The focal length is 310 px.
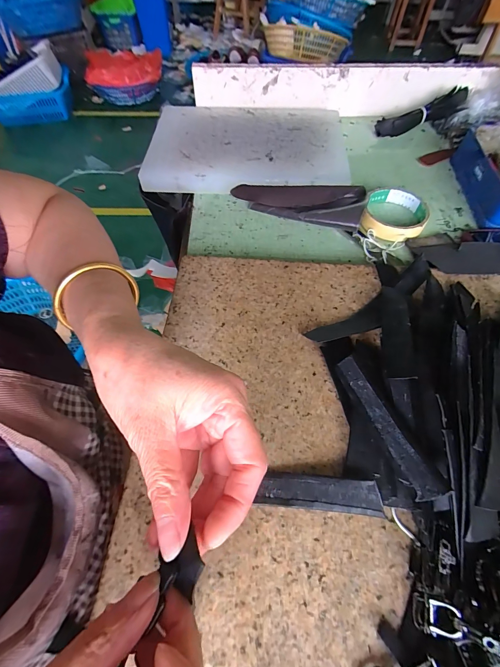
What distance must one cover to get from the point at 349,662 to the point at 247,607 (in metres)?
0.07

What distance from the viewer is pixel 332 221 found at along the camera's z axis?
401mm

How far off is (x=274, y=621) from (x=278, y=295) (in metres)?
0.26

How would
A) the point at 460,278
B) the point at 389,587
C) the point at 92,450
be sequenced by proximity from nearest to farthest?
1. the point at 389,587
2. the point at 92,450
3. the point at 460,278

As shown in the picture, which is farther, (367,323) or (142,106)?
(142,106)

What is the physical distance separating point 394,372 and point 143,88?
264.0 centimetres

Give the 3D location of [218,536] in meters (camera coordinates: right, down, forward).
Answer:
(-0.014, 0.090, 0.138)

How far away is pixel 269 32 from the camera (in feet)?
6.95

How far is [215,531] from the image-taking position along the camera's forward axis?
0.456 feet

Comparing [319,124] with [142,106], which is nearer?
[319,124]

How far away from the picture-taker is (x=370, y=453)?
23.8 cm

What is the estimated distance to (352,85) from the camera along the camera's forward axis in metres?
0.54

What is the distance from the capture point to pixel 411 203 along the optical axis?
438 mm

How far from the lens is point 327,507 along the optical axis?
0.741 ft

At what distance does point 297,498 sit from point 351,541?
4.4cm

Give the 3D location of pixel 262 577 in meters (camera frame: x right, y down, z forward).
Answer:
(0.008, 0.163, 0.208)

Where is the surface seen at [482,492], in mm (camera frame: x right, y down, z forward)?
(153, 104, 205)

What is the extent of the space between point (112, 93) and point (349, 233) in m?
2.46

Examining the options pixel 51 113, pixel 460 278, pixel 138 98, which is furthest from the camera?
pixel 138 98

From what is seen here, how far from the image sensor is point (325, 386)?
0.28 metres

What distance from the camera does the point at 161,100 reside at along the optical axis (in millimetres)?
2136

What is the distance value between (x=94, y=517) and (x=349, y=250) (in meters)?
0.39

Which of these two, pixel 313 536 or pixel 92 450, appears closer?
pixel 313 536
